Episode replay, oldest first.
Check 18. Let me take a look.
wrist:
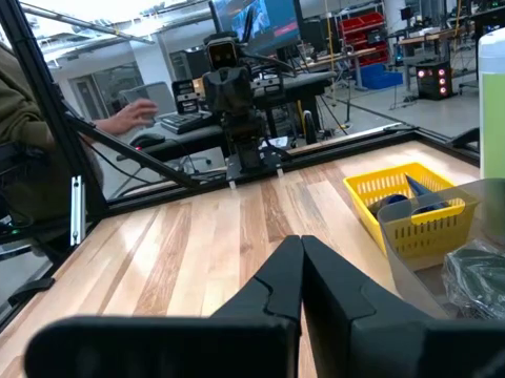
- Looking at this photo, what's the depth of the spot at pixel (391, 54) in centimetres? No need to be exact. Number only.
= 505
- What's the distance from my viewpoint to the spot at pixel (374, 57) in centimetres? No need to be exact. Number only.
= 512
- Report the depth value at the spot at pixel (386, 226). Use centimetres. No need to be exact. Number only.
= 34
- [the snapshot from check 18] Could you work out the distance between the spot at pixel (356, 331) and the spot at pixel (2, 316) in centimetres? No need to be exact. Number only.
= 61
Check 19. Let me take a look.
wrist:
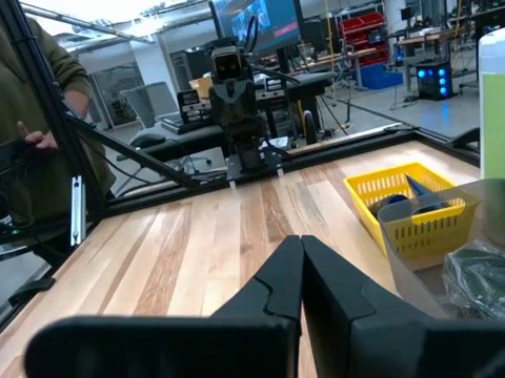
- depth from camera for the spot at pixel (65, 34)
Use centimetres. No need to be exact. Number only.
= 449
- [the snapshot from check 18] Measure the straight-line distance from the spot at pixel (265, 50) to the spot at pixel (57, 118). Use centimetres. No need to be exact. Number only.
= 75
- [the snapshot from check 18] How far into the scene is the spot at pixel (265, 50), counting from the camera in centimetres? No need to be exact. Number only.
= 121
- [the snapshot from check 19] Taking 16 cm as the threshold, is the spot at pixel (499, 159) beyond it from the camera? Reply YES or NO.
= YES.
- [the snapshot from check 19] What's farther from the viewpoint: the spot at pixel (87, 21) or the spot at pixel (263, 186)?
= spot at pixel (87, 21)
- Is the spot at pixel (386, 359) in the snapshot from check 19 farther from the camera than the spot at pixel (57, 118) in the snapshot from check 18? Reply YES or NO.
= NO.
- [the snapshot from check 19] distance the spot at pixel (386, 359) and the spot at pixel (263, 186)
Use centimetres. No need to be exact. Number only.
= 69
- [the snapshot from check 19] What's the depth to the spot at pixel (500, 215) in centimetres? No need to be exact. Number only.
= 33
